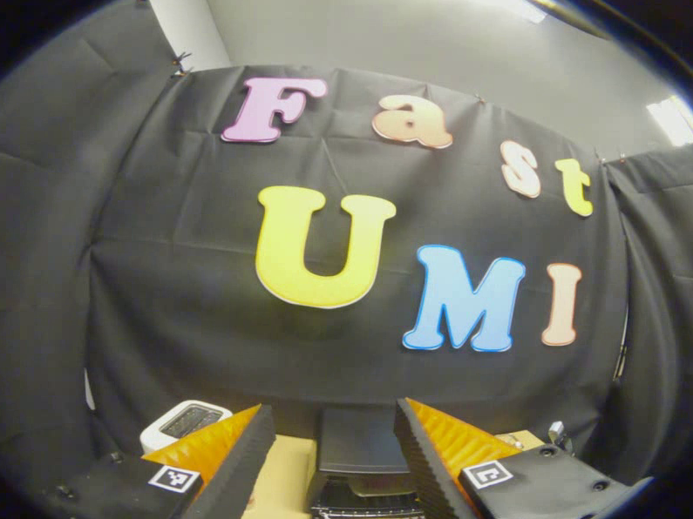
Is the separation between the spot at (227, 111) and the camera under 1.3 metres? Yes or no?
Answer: Yes
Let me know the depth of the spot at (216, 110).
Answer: 0.737 metres
